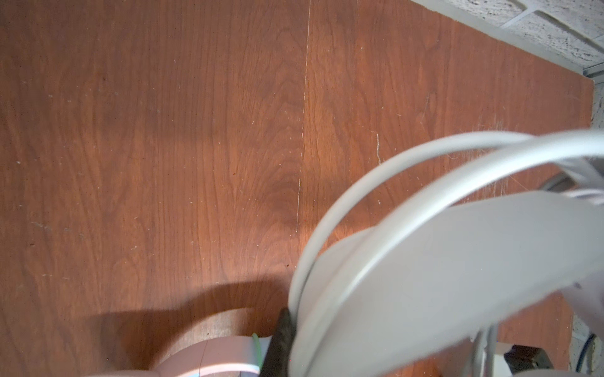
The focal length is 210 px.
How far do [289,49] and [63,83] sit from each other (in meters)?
0.186

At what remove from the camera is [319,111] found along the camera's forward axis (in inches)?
8.97

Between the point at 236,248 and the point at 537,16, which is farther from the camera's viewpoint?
the point at 537,16

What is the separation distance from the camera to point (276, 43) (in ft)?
0.690

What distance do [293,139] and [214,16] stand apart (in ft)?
0.405

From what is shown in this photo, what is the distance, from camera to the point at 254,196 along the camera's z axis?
0.686 feet

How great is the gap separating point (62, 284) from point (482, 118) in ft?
1.667

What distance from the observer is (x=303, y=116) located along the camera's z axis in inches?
8.75

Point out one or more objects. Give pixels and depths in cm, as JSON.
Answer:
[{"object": "pink cat-ear headphones", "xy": [222, 354], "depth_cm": 16.6}]

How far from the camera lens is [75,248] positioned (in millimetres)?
167

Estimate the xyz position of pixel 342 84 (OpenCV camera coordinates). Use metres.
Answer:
(0.050, -0.116, 0.236)

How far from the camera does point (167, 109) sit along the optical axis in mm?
183

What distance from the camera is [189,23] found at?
0.608 feet

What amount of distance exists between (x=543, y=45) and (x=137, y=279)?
0.680 metres

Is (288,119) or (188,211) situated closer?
(188,211)

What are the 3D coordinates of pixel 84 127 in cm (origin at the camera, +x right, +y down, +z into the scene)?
(-16.5, -5.0, 16.5)

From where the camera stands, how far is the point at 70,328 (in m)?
0.168
